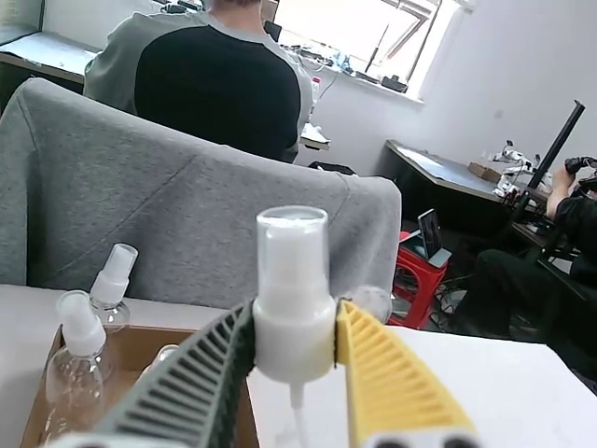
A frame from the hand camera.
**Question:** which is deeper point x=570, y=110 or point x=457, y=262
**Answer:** point x=570, y=110

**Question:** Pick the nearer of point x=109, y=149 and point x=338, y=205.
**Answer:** point x=109, y=149

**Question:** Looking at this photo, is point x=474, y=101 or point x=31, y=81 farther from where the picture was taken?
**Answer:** point x=474, y=101

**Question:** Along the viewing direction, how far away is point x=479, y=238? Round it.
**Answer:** 2.4 m

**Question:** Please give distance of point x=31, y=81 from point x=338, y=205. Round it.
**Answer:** 0.4 m

